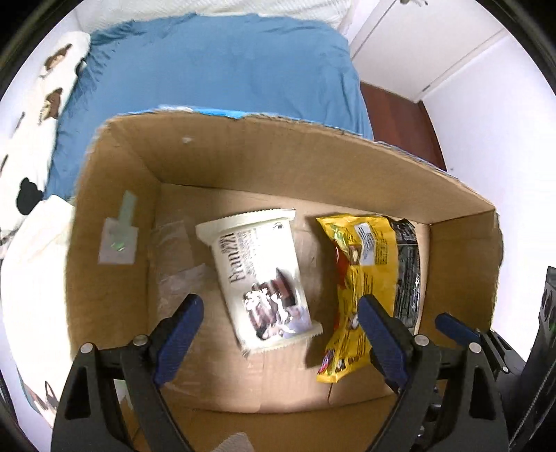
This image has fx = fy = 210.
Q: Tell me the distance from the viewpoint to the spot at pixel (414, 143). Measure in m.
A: 1.317 meters
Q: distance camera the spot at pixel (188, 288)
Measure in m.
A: 0.180 meters
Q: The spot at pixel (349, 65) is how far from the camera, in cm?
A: 65.7 centimeters
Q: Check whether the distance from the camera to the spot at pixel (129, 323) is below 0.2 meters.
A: yes
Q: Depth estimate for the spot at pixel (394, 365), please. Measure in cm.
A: 6.7 centimeters
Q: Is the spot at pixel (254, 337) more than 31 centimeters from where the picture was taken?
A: no
